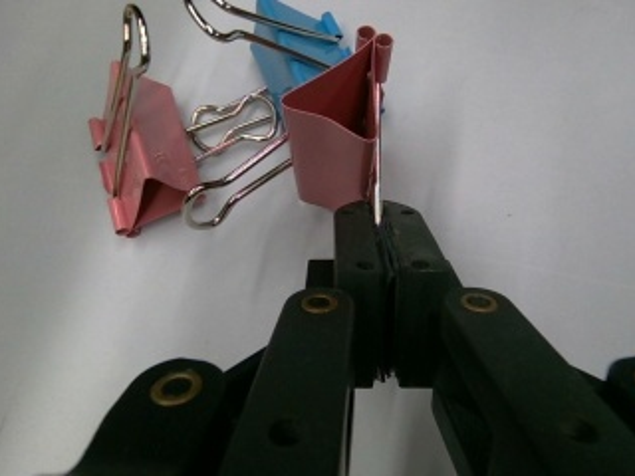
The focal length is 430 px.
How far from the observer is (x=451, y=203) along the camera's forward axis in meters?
0.117

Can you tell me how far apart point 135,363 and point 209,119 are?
0.246ft

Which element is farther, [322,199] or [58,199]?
[58,199]

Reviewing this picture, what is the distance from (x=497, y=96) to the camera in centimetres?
12.6

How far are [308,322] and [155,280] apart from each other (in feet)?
0.232

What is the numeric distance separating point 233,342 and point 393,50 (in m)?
0.102

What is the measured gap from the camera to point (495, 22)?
135 millimetres

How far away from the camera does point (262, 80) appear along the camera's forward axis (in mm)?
140

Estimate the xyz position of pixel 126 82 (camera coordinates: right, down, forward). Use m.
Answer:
(-0.052, -0.043, 0.121)

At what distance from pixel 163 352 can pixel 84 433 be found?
0.027 metres

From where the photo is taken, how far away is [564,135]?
11.8cm

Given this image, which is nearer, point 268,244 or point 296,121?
point 296,121

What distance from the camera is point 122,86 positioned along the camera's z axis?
120 mm

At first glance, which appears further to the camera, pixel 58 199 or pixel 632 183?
pixel 58 199

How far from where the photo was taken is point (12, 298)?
129mm

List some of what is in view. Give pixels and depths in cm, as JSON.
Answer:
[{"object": "blue clip", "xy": [296, 52], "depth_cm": 11.4}, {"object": "red-pink clip", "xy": [330, 149], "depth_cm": 9.0}]

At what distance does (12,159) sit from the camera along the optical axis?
0.480 feet

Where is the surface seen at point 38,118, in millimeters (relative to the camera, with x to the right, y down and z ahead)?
(-94, -41, 151)
